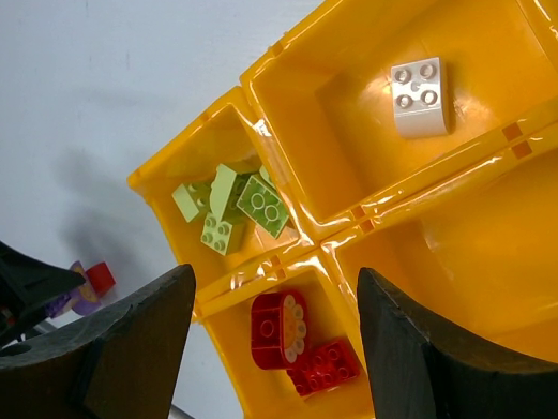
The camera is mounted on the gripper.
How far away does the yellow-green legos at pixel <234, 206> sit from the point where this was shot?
About 36.4 centimetres.
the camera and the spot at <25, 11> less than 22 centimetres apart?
Nope.
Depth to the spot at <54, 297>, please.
About 43.7 centimetres.
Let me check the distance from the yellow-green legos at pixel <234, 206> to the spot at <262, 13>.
About 16.0 centimetres.
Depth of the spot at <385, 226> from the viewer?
About 23.6 centimetres.
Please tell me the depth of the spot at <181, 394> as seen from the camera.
About 48.1 centimetres.
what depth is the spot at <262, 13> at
About 34.8 centimetres.
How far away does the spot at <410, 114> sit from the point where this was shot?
About 27.2 centimetres.
